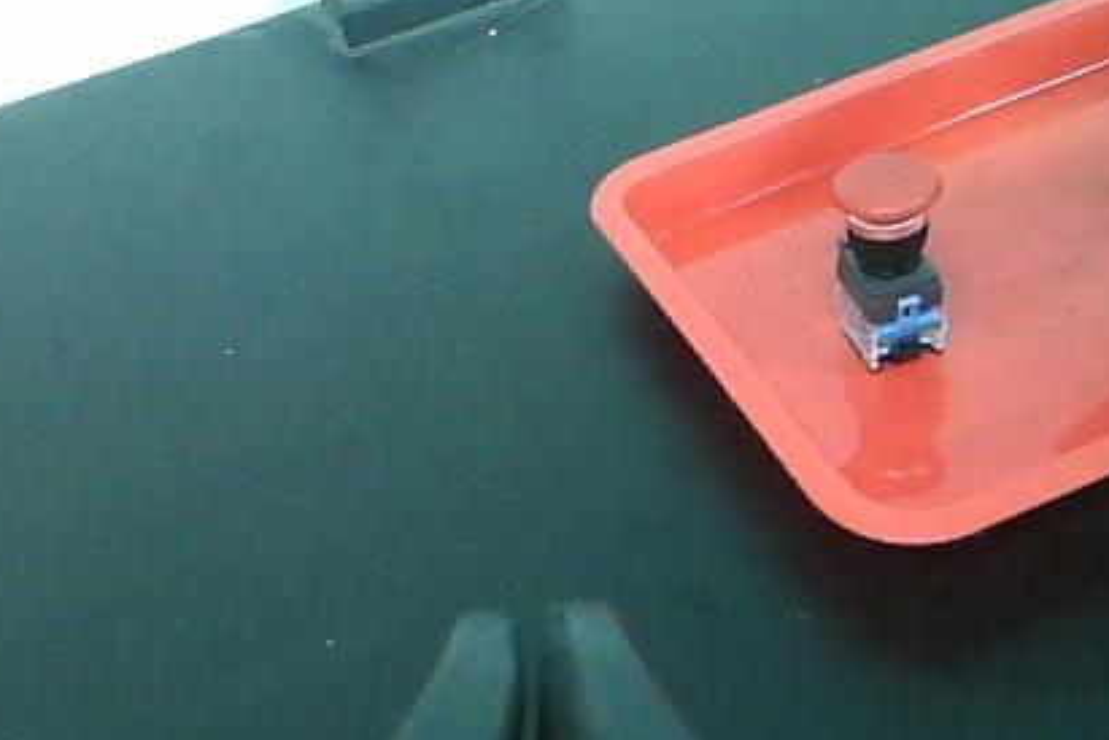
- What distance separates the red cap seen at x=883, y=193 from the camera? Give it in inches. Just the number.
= 18.5
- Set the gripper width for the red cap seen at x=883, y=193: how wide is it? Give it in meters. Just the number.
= 0.035
